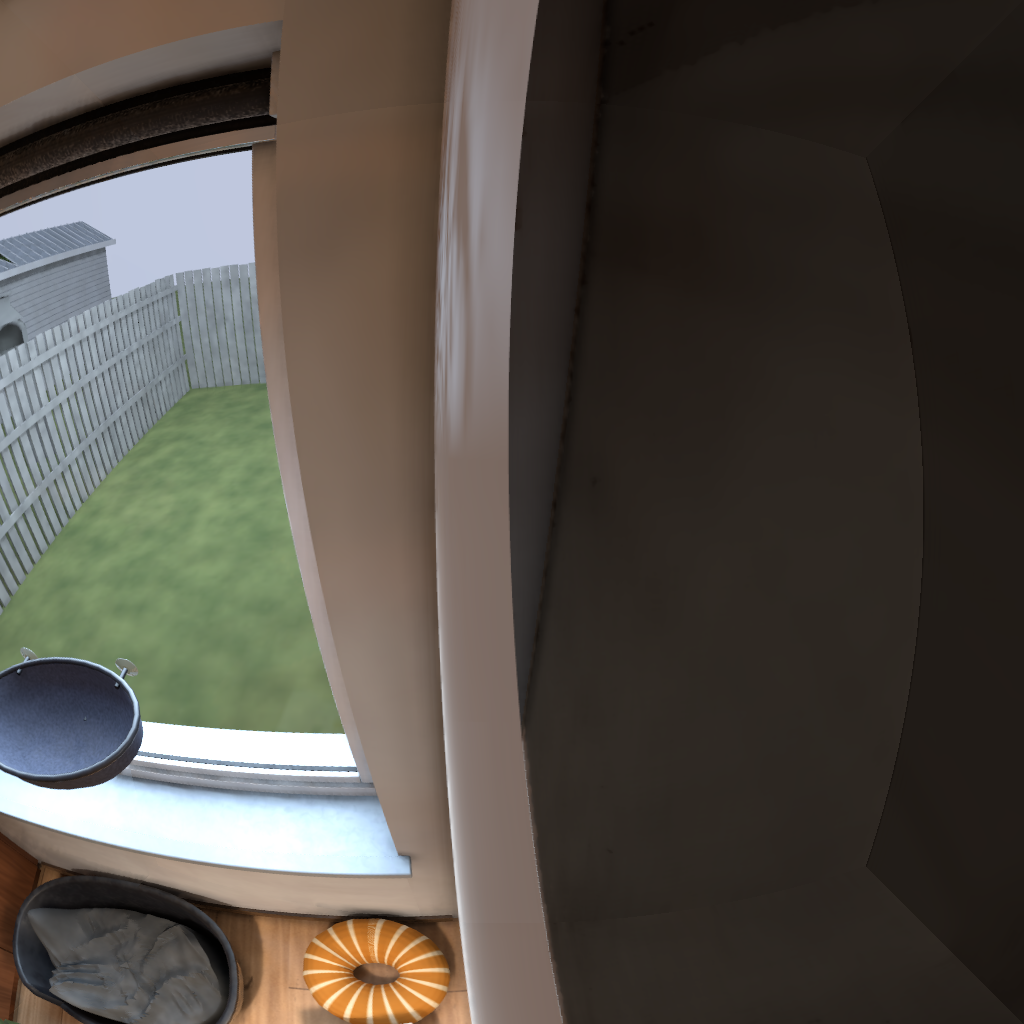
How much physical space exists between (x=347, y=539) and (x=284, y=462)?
217 millimetres

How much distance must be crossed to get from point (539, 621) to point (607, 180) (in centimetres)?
48.9

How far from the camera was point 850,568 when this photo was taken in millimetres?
142

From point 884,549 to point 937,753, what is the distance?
6.2 cm

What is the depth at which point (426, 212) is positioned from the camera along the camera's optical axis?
367 millimetres

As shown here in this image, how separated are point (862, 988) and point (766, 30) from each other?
359 millimetres

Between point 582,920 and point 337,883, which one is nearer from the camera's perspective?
point 582,920

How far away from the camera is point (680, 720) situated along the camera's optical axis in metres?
0.26

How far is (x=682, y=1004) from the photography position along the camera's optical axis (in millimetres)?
206

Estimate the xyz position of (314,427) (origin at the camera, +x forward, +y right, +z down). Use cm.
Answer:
(45.7, -18.3, -7.8)

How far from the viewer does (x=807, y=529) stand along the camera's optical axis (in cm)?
16.4

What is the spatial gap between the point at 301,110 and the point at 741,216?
1.122 feet

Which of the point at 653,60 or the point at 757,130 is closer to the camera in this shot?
the point at 757,130

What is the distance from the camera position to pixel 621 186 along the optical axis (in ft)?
1.02

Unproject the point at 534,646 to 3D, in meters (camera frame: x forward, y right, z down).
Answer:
(0.663, 0.029, 0.174)

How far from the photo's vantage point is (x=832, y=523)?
151 millimetres

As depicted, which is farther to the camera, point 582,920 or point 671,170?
point 582,920

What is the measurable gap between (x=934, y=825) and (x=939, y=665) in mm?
47

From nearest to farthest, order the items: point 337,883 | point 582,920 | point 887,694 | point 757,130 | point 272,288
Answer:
1. point 887,694
2. point 757,130
3. point 582,920
4. point 272,288
5. point 337,883

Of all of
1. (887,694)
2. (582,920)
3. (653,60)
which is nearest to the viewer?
(887,694)

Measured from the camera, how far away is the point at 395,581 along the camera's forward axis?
1.874ft

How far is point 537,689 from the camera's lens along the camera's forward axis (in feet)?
2.15

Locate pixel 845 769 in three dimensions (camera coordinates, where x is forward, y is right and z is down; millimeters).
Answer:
(134, 110, 85)
